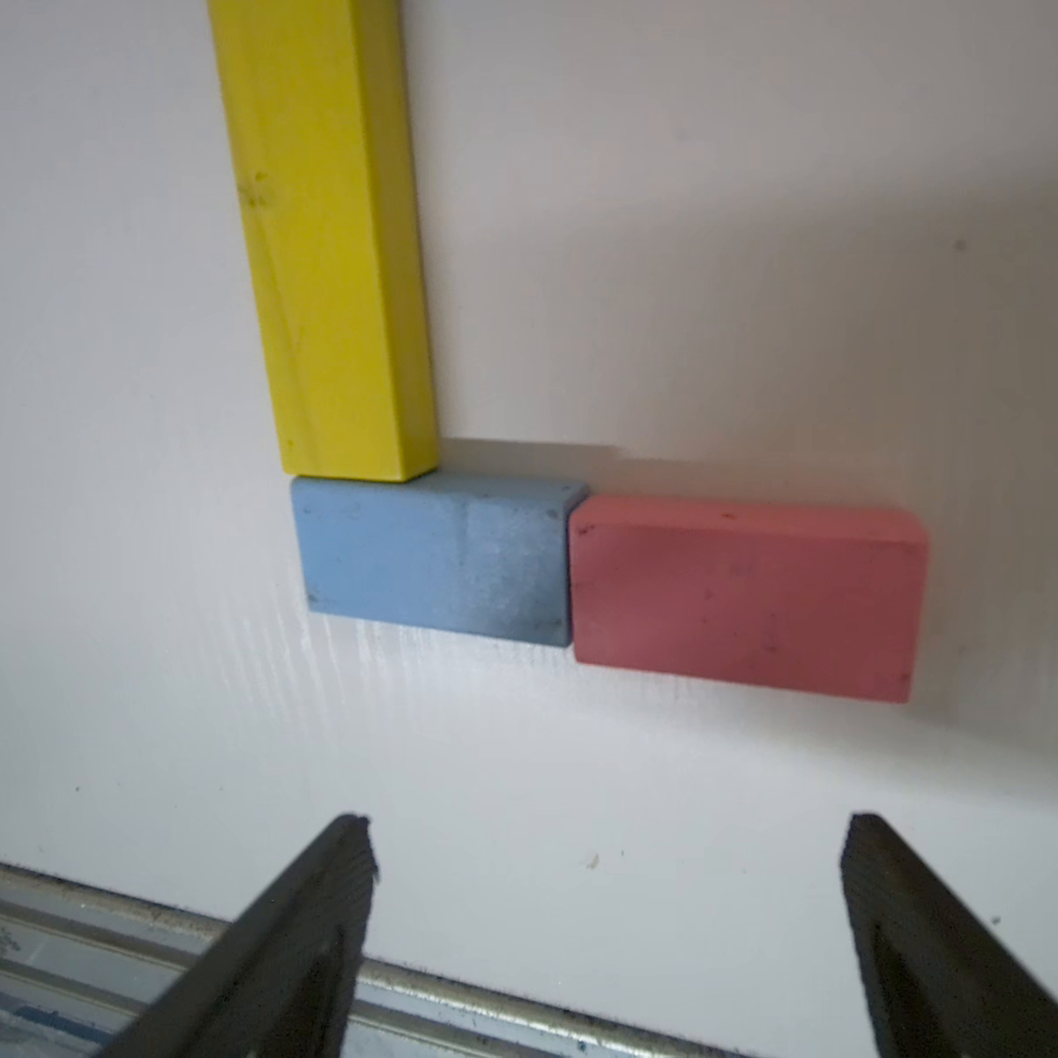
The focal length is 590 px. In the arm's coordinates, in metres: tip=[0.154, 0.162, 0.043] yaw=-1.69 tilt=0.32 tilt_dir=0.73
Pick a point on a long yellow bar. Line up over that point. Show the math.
Long yellow bar: pixel (332, 238)
Going straight down, the gripper lands at: (641, 723)
Offset right in the picture: about -0.056 m
Offset up in the picture: about 0.093 m
Picture right, in the arm's axes = (cos(yaw), sin(yaw)) = (cos(-1.69), sin(-1.69)) = (-0.119, -0.993)
Picture up, in the arm's axes = (-sin(yaw), cos(yaw)) = (0.993, -0.119)
Move = offset right * picture right + offset up * picture up = -0.056 * (-0.119, -0.993) + 0.093 * (0.993, -0.119) = (0.099, 0.045) m
Goal = tip + move = (0.154, 0.162) + (0.099, 0.045) = (0.253, 0.207) m
Distance to move = sqrt(0.099^2 + 0.045^2) = 0.109 m
Lined up already (within 0.02 m)? 0.109 >= 0.02, so no
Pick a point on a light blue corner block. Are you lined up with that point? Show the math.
Light blue corner block: pixel (431, 569)
Going straight down, the gripper lands at: (641, 723)
Offset right in the picture: about -0.041 m
Offset up in the picture: about 0.035 m
Picture right, in the arm's axes = (cos(yaw), sin(yaw)) = (cos(-1.69), sin(-1.69)) = (-0.119, -0.993)
Picture up, in the arm's axes = (-sin(yaw), cos(yaw)) = (0.993, -0.119)
Move = offset right * picture right + offset up * picture up = -0.041 * (-0.119, -0.993) + 0.035 * (0.993, -0.119) = (0.040, 0.037) m
Goal = tip + move = (0.154, 0.162) + (0.040, 0.037) = (0.194, 0.199) m
Distance to move = sqrt(0.040^2 + 0.037^2) = 0.054 m
Lined up (within 0.02 m)? 0.054 >= 0.02, so no
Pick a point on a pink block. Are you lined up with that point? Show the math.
Pink block: pixel (743, 595)
Going straight down, the gripper lands at: (641, 723)
Offset right in the picture: about 0.020 m
Offset up in the picture: about 0.036 m
Picture right, in the arm's axes = (cos(yaw), sin(yaw)) = (cos(-1.69), sin(-1.69)) = (-0.119, -0.993)
Picture up, in the arm's axes = (-sin(yaw), cos(yaw)) = (0.993, -0.119)
Move = offset right * picture right + offset up * picture up = 0.020 * (-0.119, -0.993) + 0.036 * (0.993, -0.119) = (0.033, -0.024) m
Goal = tip + move = (0.154, 0.162) + (0.033, -0.024) = (0.187, 0.138) m
Distance to move = sqrt(0.033^2 + (-0.024)^2) = 0.041 m
Lined up (within 0.02 m)? 0.041 >= 0.02, so no
